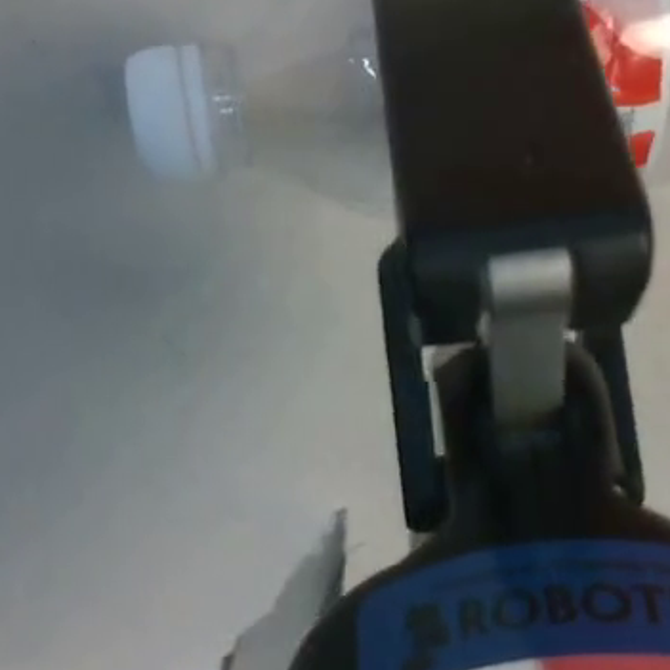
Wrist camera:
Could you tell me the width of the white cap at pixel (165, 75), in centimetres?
around 1.9 centimetres

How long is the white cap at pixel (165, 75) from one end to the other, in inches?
around 1.2 inches

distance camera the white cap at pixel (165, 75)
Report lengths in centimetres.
around 27.1 centimetres

